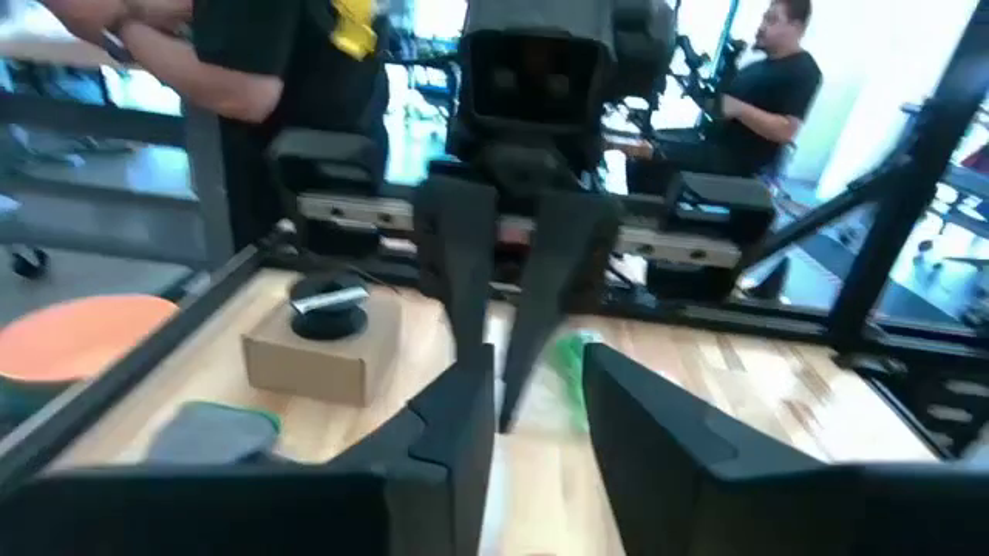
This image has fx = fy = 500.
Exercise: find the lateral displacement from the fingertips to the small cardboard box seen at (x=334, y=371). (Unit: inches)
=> left by 5.8 inches
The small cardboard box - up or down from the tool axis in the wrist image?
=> down
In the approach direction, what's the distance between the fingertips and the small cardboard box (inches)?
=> approx. 10.7 inches
